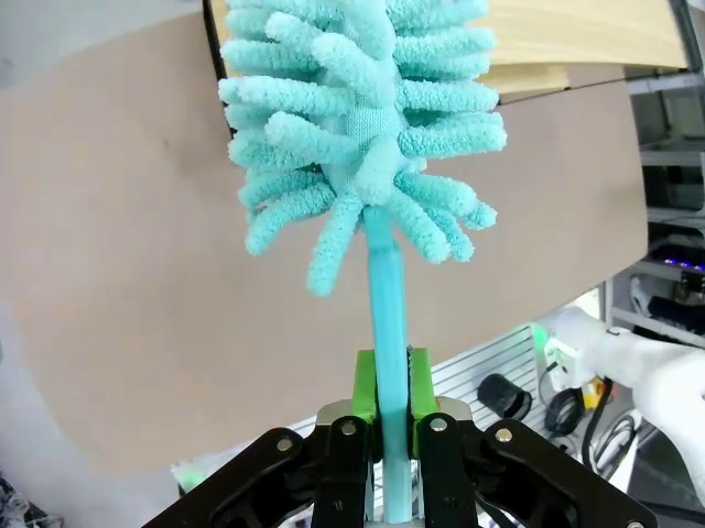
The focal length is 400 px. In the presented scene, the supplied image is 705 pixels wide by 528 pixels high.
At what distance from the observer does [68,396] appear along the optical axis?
0.46 meters

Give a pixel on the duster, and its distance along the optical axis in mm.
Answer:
(358, 132), 111 mm

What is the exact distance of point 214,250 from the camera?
0.49 metres

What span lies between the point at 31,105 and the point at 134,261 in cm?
26.8

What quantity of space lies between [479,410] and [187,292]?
0.69 m

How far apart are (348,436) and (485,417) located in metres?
0.87

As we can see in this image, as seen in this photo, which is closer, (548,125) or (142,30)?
(142,30)

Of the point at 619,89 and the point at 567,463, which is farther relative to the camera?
the point at 619,89

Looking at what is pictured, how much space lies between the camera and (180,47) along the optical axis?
42.1cm

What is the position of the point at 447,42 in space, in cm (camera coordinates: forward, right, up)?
(10.7, 2.9, 7.0)

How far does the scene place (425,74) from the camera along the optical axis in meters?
0.12

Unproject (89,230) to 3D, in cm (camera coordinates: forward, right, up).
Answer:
(43.2, -33.8, 5.1)

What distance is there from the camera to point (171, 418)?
50.9 centimetres

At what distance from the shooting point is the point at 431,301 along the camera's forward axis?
596 millimetres

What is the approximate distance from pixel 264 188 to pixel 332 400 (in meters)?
0.50

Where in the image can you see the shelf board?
(573, 37)

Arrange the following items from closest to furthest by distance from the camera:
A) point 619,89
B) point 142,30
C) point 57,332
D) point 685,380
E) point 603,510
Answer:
1. point 603,510
2. point 142,30
3. point 57,332
4. point 685,380
5. point 619,89

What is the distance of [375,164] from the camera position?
0.11 metres

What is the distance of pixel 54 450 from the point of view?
1.25 m
